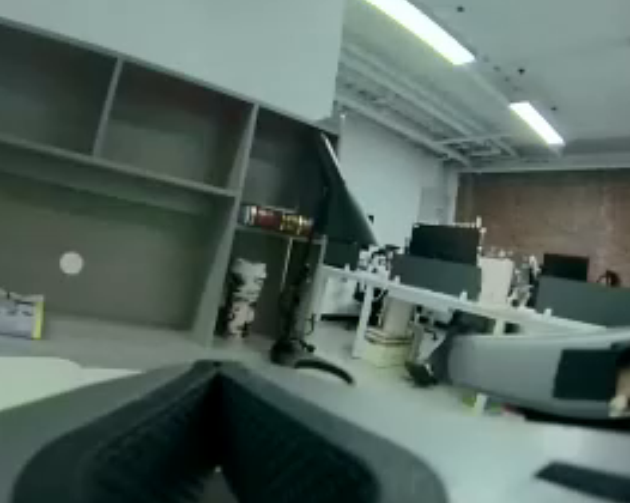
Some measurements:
Which one is more distant from the lens: the spot at (477, 99) or the spot at (465, 70)?

spot at (477, 99)

So is the spot at (3, 358) further from the camera than 2.3 feet, would you say? (yes/no)

no

Where along the depth axis is the spot at (429, 391), counting from the camera (feet)?

9.8

